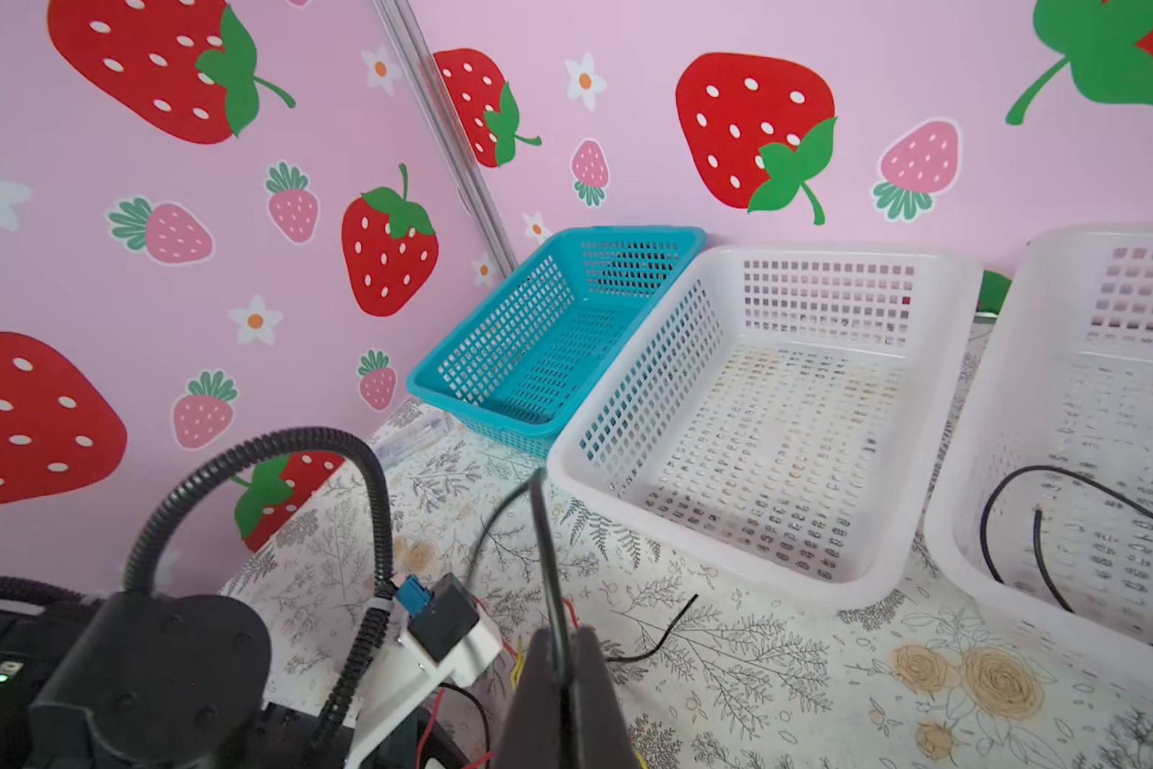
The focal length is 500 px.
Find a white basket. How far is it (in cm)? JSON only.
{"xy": [750, 437], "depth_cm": 49.9}
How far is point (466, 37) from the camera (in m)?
0.711
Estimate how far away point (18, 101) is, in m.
0.483
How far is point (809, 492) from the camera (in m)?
0.436
